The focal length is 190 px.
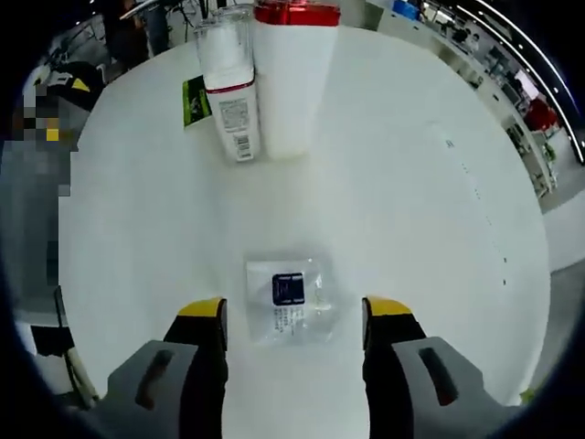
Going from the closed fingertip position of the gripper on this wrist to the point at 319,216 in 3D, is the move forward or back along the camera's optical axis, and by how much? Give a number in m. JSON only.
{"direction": "forward", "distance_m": 0.029}

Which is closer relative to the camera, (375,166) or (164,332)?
(164,332)

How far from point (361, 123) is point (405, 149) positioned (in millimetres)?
61

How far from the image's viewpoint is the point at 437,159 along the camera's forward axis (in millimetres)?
196

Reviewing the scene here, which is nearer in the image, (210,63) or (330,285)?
(210,63)

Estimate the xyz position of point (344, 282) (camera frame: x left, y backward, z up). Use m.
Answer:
(-0.039, -0.141, -0.051)

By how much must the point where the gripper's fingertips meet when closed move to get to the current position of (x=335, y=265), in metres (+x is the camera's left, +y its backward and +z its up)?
(-0.021, -0.017, 0.017)

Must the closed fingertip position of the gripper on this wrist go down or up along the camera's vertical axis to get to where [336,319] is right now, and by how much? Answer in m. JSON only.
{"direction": "down", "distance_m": 0.024}

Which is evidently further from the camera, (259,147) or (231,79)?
(259,147)

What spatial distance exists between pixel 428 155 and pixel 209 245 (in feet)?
0.870

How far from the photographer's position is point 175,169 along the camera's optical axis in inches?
6.27

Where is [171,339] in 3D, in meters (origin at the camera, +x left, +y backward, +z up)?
(0.058, -0.063, -0.058)

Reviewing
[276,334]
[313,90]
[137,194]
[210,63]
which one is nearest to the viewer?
[210,63]

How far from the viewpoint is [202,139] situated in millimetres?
171

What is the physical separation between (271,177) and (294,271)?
8.0cm

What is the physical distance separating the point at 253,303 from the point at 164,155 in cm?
17.0

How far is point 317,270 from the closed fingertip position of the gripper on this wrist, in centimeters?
2.2

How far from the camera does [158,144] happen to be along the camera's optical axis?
6.58 inches

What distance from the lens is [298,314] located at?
0.429 ft

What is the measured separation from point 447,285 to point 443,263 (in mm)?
25

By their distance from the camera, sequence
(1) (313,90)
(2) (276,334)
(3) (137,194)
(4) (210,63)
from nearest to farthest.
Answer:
(4) (210,63) < (1) (313,90) < (2) (276,334) < (3) (137,194)

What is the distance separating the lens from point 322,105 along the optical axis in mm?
202

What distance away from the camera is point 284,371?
11.5cm

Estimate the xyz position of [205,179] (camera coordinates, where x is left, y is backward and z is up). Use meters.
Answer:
(0.080, -0.158, 0.033)

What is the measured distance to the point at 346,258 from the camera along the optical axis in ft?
0.484

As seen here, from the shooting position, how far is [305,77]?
8.3cm

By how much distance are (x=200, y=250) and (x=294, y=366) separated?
119 mm
